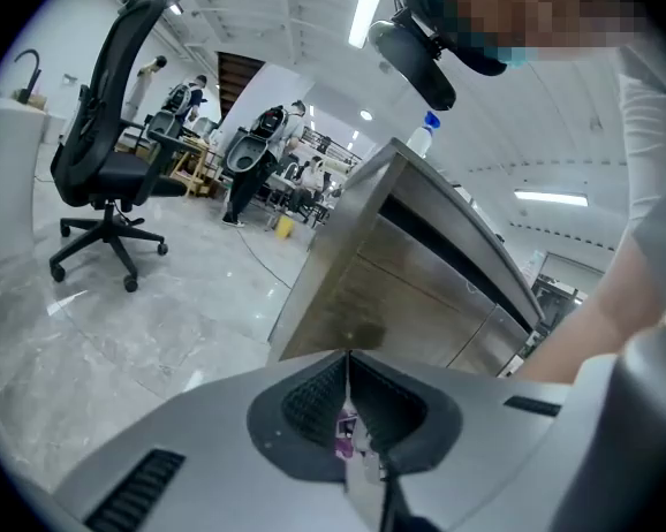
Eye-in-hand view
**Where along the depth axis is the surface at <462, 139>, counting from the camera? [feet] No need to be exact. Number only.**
7

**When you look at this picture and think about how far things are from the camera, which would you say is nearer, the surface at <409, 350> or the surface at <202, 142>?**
surface at <409, 350>

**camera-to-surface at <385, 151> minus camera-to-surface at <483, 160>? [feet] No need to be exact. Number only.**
-6

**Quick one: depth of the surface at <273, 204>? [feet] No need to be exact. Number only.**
9

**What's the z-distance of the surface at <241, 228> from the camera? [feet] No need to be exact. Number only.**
6

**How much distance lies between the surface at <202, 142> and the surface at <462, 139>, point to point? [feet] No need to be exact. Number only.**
12

